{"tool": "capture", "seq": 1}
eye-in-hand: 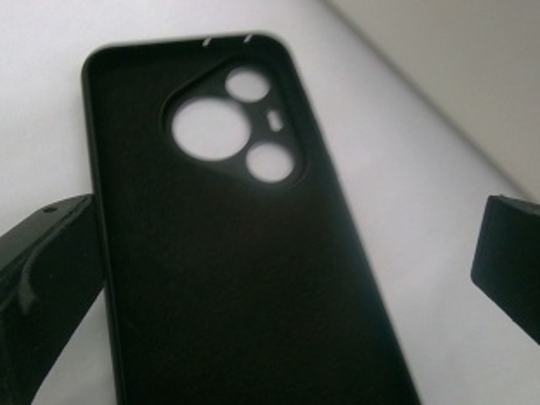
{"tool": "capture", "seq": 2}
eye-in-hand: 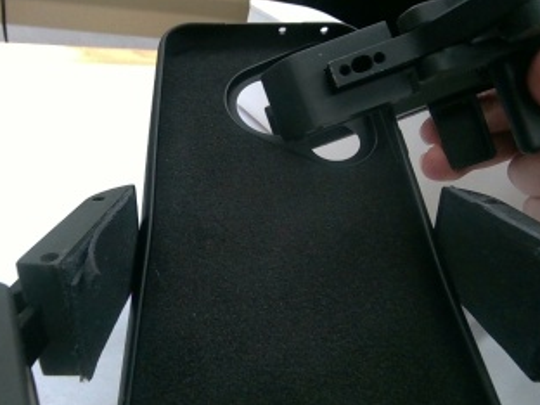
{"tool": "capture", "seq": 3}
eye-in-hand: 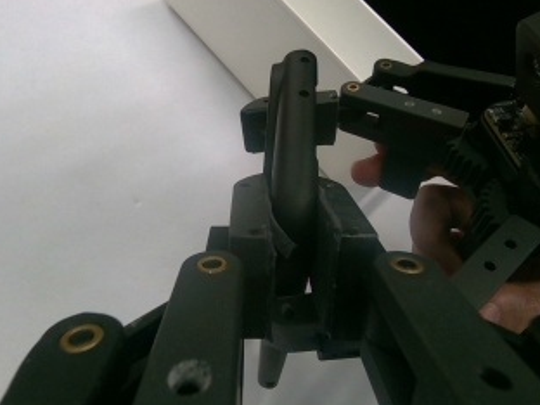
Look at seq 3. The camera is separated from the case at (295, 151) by 10 centimeters.
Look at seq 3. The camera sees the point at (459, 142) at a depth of 14 centimeters.
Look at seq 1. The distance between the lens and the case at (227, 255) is 12 centimeters.
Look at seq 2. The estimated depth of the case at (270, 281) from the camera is 9 centimeters.
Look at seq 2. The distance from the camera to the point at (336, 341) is 8 centimeters.
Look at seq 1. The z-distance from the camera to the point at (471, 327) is 12 centimeters.
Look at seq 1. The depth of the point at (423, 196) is 14 centimeters.
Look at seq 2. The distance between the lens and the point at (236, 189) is 10 centimeters.
